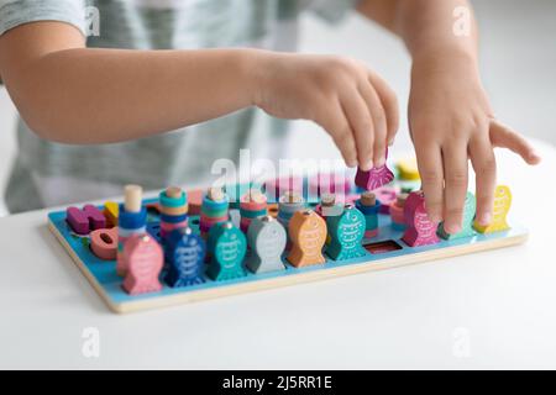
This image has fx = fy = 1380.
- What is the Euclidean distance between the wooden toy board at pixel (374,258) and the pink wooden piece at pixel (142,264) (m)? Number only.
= 0.205
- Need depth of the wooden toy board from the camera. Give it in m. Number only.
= 1.159
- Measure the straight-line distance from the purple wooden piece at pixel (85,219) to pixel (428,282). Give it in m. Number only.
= 0.302
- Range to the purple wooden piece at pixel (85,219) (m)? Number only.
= 1.202
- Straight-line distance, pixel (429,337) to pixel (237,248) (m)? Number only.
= 0.171
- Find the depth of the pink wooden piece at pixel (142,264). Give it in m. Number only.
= 1.075
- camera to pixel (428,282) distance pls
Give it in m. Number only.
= 1.142
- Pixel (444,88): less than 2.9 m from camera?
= yes
